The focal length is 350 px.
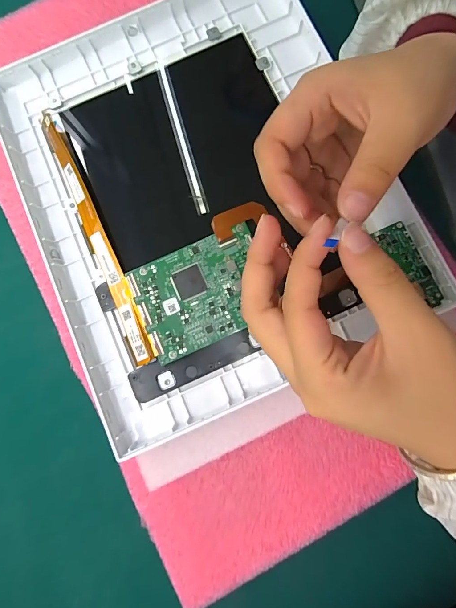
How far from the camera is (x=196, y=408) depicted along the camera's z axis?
0.832 ft

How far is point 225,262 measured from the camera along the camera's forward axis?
245 mm

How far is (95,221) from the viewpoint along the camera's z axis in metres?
0.245

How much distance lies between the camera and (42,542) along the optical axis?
0.287m

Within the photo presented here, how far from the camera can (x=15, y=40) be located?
277 mm

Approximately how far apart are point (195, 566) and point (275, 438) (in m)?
0.099

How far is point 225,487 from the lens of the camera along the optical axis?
263mm

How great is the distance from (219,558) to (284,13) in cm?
41.1

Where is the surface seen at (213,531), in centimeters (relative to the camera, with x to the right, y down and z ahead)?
(-1.0, 15.4, 26.2)

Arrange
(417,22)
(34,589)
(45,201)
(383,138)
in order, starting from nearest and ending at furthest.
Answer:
(383,138) → (417,22) → (45,201) → (34,589)

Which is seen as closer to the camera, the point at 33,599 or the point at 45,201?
the point at 45,201

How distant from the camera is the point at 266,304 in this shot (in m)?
0.171

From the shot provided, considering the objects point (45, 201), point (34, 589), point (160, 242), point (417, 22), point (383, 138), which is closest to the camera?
point (383, 138)

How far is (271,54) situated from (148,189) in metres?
0.975

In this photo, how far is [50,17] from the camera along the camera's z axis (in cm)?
27.4

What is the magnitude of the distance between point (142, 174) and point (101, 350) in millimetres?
1012

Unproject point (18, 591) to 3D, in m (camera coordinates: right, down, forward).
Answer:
(-0.155, 0.209, 0.287)

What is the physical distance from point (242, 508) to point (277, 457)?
4.1cm

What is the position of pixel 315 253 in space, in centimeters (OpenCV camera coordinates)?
(3.9, -2.3, 15.0)

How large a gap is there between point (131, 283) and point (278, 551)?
210mm

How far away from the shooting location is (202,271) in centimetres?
24.6

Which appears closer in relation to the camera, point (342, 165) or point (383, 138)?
point (383, 138)

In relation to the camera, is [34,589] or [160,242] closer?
[34,589]
